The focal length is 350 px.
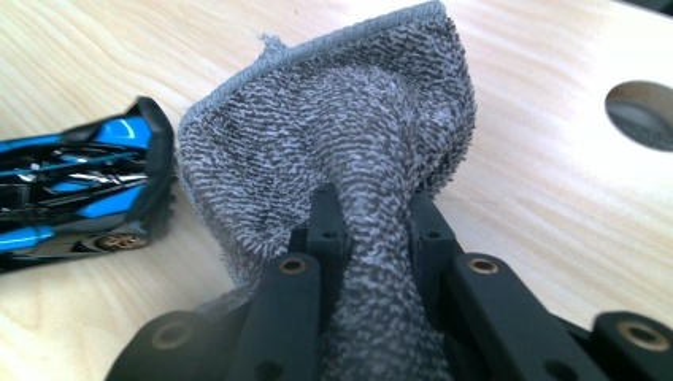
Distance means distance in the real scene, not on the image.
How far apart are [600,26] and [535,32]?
42 millimetres

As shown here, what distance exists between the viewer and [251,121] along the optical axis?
0.110 meters

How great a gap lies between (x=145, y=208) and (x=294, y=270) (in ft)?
0.360

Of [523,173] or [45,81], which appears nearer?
[523,173]

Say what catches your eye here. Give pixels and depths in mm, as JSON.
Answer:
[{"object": "bunched grey terry cloth", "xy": [349, 151], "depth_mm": 91}]

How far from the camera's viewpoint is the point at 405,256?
0.077m

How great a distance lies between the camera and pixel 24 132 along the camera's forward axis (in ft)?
0.689

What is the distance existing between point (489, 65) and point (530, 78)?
0.025 metres

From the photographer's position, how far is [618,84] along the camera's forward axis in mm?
201

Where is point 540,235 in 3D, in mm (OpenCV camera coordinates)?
(97, 22, 163)

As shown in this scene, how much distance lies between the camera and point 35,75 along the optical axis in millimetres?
232

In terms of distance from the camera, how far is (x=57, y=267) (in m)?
0.169

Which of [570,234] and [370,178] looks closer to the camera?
[370,178]

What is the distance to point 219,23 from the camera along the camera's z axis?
244mm

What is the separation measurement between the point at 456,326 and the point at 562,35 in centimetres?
23.4

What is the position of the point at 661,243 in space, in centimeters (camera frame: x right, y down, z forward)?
(15.0, 2.5, 15.8)

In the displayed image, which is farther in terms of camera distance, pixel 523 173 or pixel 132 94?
pixel 132 94

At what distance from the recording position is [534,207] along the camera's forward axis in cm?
16.9
